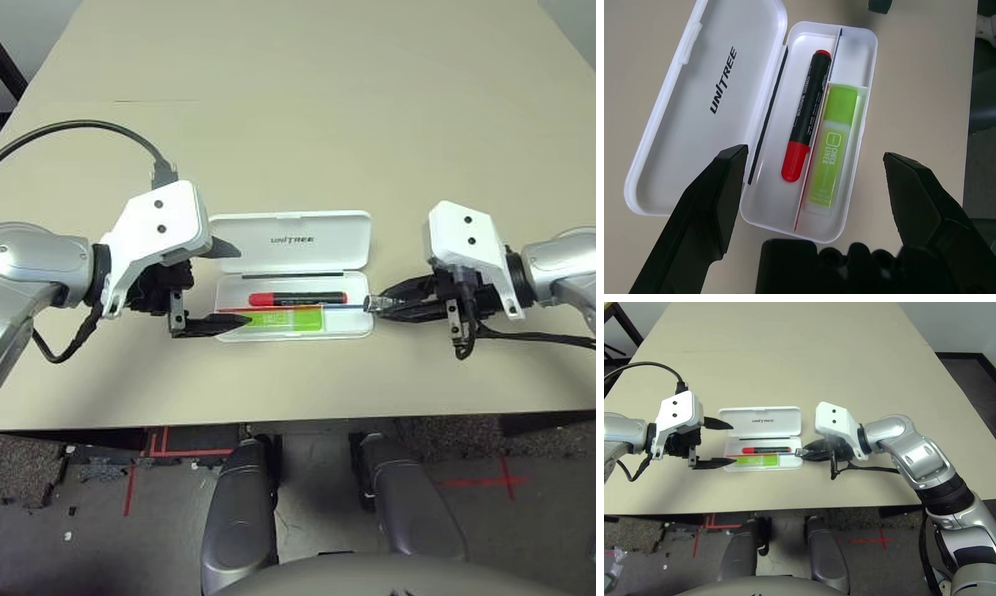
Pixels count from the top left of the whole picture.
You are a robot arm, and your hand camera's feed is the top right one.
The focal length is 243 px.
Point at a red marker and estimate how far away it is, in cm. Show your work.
Location: (803, 126)
Edge pixels: (789, 182), (822, 51)
Apparent span = √((822 − 789)² + (182 − 51)²) = 135 px
Real span ≈ 12.1 cm
Depth = focal length × real span / apparent span = 243 × 12.1 / 135 = 21.8 cm
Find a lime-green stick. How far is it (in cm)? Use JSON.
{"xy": [830, 154], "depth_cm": 19.6}
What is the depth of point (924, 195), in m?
0.09
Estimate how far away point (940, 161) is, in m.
0.20
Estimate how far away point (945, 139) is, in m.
0.21
